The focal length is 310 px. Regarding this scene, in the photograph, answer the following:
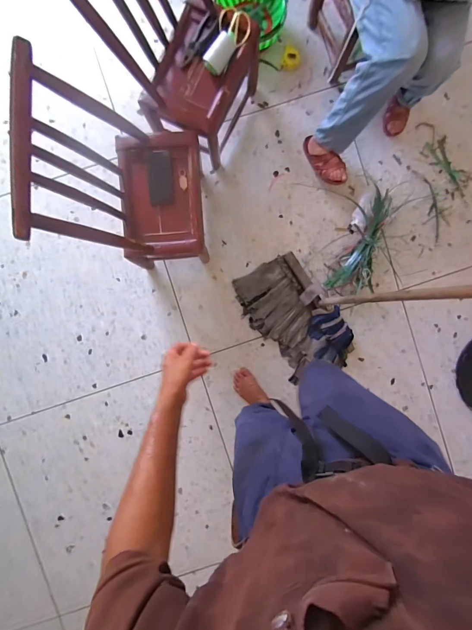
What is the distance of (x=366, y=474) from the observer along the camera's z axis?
368 mm

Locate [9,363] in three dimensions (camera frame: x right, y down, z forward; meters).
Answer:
(-0.957, 0.203, 1.319)

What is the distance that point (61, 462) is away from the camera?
1.34 m

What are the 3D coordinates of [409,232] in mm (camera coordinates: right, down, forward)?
(713, -338, 1283)

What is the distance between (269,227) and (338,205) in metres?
0.30

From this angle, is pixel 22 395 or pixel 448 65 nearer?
pixel 448 65

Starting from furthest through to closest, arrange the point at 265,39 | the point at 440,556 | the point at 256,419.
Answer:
the point at 265,39
the point at 256,419
the point at 440,556

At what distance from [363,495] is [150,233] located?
94.1 centimetres

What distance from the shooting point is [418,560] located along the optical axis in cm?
21.7

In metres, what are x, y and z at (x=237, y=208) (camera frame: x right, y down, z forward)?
(0.008, -0.435, 1.281)

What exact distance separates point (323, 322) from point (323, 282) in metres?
0.17

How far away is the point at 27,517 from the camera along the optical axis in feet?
4.45

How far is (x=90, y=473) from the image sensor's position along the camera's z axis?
52.97 inches

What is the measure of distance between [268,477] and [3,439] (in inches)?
50.69

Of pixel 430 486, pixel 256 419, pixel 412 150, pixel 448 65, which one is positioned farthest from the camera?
pixel 412 150

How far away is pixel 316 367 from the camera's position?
0.75 meters

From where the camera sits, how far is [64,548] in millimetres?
1368

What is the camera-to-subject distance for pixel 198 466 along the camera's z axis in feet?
4.36

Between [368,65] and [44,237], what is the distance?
1.30 metres

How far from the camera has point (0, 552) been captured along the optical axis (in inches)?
55.75

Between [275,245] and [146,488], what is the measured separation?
1046 mm

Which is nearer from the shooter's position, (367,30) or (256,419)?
(256,419)

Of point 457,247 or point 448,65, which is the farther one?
point 457,247
